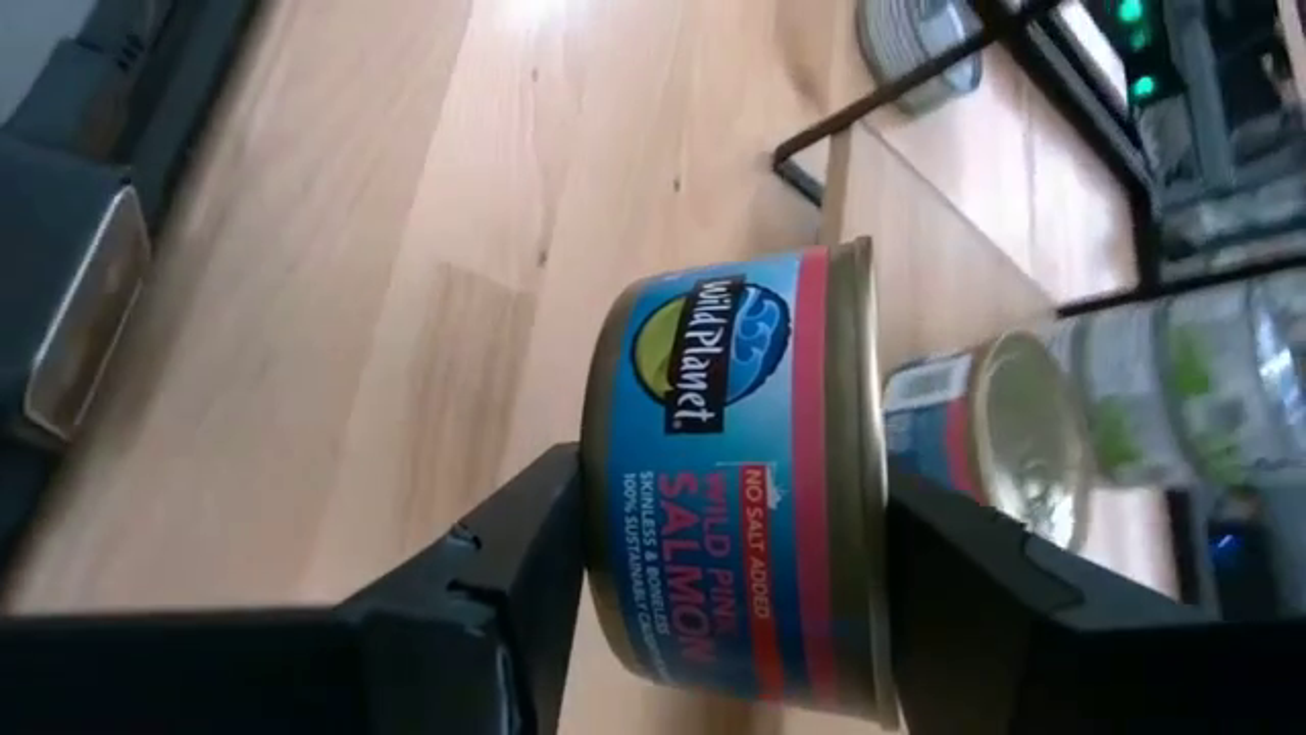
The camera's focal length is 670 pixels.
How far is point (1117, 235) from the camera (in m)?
0.62
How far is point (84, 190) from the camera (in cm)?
11.3
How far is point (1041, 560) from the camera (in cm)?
6.8
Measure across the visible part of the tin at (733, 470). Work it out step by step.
Physical span ≈ 6.5 cm
Edge pixels: (719, 266), (750, 698)
Span in the image = sqrt((750 - 719)^2 + (698 - 266)^2) = 433 px
